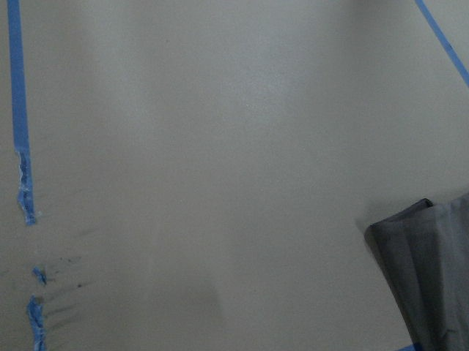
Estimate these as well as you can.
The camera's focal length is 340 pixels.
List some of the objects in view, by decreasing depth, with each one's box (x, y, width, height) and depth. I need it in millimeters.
1. blue tape: [415, 0, 54, 87]; 351 mm
2. dark gray cloth: [369, 193, 100, 158]; 256 mm
3. blue tape: [7, 0, 29, 225]; 250 mm
4. blue tape: [32, 267, 15, 18]; 215 mm
5. blue tape: [27, 295, 19, 56]; 208 mm

